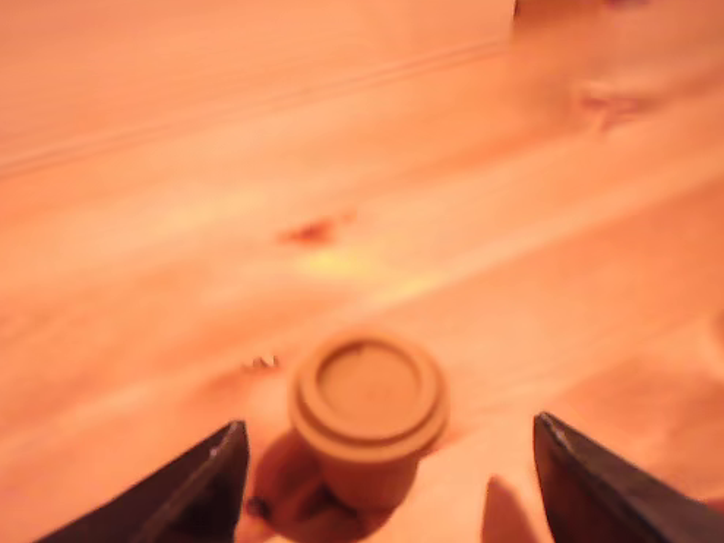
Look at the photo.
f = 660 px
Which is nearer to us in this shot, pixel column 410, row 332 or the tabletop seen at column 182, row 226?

pixel column 410, row 332

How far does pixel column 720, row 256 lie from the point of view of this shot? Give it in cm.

19.8 centimeters

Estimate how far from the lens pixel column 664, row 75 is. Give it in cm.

29.3 centimeters

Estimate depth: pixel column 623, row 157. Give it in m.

0.242 meters

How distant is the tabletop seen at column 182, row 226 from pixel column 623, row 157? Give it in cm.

15.7 centimeters

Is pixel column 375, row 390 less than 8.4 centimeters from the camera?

no

